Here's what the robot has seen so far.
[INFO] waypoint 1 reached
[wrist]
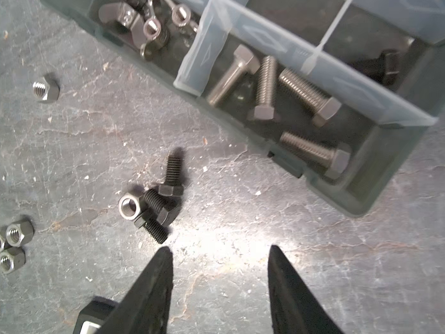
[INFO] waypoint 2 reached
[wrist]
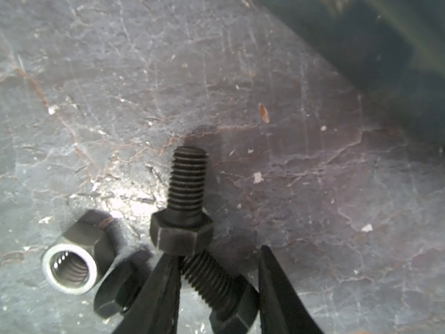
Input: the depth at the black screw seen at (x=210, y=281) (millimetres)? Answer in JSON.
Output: {"estimate_mm": 83}
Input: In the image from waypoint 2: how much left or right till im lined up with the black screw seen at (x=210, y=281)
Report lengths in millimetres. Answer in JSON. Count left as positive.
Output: {"left_mm": 3}
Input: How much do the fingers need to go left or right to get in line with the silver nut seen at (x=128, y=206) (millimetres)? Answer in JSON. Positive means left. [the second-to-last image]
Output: {"left_mm": 88}
